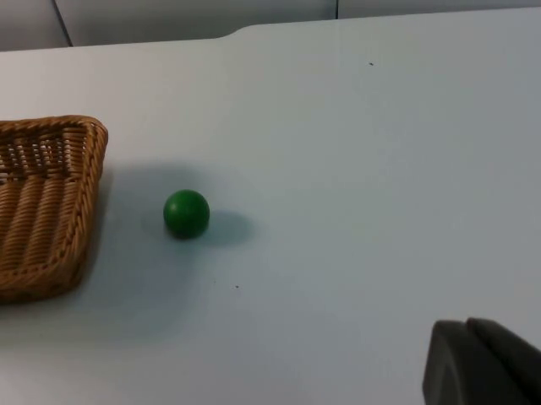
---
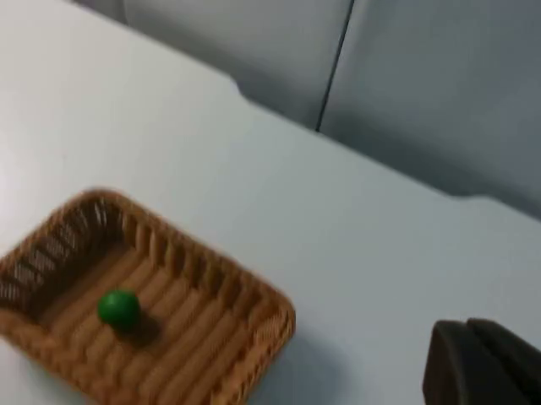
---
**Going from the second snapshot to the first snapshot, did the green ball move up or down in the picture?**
up

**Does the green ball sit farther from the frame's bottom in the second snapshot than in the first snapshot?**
no

